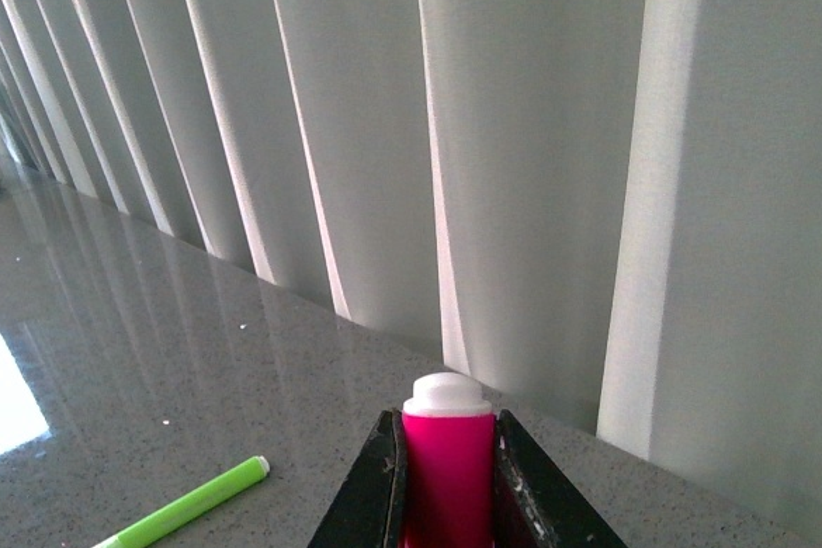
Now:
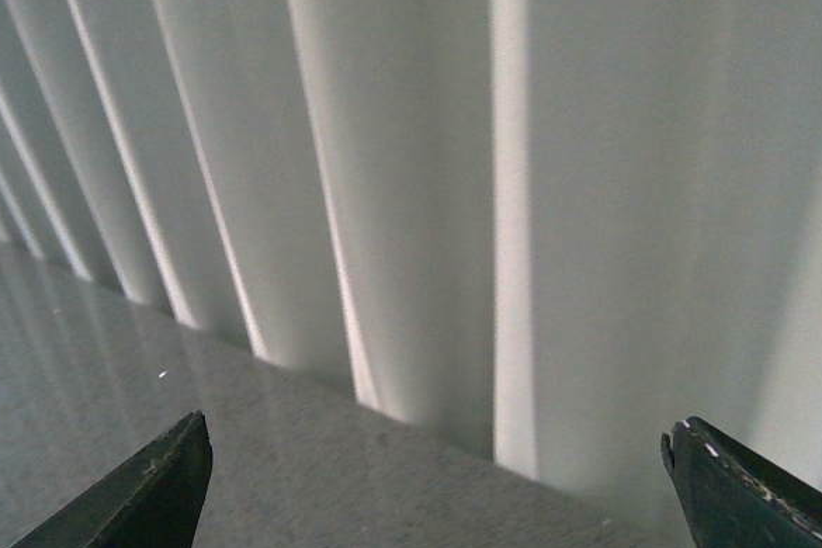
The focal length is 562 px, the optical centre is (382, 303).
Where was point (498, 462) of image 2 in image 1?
[602, 437]
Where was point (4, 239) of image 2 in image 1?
[93, 194]
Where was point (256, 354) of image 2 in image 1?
[338, 312]
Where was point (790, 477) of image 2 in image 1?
on the gripper
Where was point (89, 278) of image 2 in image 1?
[172, 234]
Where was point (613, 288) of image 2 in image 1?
[768, 244]
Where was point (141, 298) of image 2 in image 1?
[221, 255]
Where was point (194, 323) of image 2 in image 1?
[275, 281]
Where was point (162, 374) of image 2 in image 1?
[242, 326]
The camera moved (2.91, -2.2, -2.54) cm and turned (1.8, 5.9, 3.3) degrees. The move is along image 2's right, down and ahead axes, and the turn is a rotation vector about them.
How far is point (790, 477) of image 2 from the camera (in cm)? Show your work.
Same point in image 1: it moves with the camera, so can't triangulate
Depth ≈ 7.9 cm
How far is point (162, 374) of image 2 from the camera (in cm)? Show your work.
Same point in image 1: (242, 326)
Lens distortion: small
With the camera's turn undone = (242, 326) rotated by (-1.8, -5.9, -3.3) degrees = (181, 355)
Shift in x = 181 - 162 = 19 px
Pixels from centre = 181 - 382 = -201 px
Depth = (focal length * move right - pixels from centre * move ahead) / shift = (562 * 2.91 - (-201) * (-2.54)) / 19 = (1635.42 - 510.54) / 19 = 1124.88 / 19 = 59.2 cm
